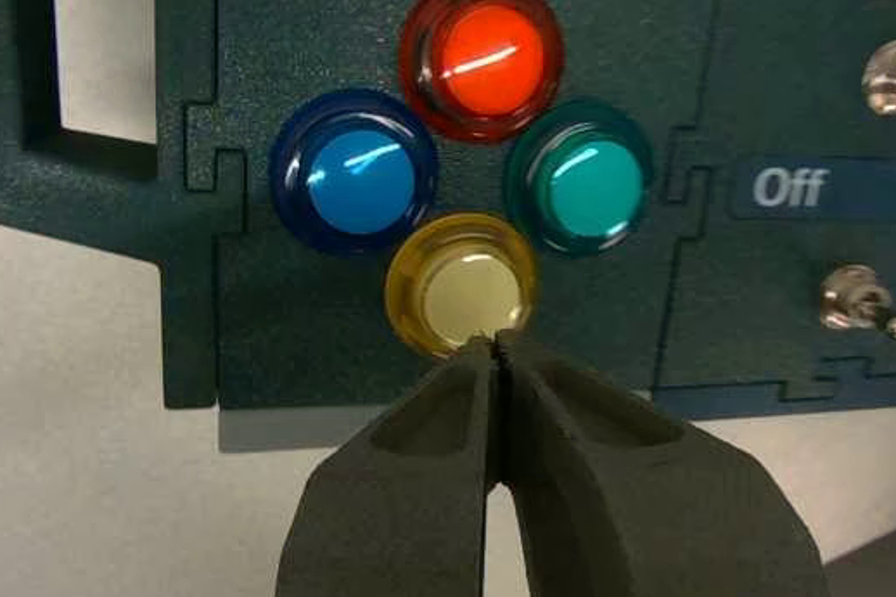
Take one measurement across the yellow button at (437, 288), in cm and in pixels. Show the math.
Physical span ≈ 3.3 cm
Edge pixels: (385, 308), (534, 252)
Apparent span = √((534 - 385)² + (308 - 252)²) = 159 px
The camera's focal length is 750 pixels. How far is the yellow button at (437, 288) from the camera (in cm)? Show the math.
Distance from the camera = focal length × physical span / apparent span = 750 × 3.3 / 159 = 15.6 cm
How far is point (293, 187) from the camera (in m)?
0.14
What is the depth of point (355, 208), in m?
0.14
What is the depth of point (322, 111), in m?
0.14
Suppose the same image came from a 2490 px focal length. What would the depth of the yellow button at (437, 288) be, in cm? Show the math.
Distance from the camera = focal length × physical span / apparent span = 2490 × 3.3 / 159 = 51.7 cm
